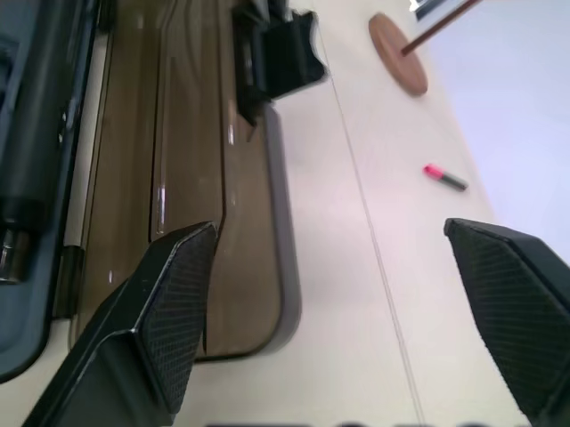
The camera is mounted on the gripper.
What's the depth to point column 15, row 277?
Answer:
13.1 cm
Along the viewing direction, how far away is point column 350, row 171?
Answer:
35.0 cm
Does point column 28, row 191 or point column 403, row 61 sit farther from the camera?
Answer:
Point column 403, row 61
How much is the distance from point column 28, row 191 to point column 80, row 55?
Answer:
8.4 cm
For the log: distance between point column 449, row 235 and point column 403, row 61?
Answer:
52.3 cm
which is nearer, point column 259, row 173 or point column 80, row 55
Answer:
Point column 259, row 173
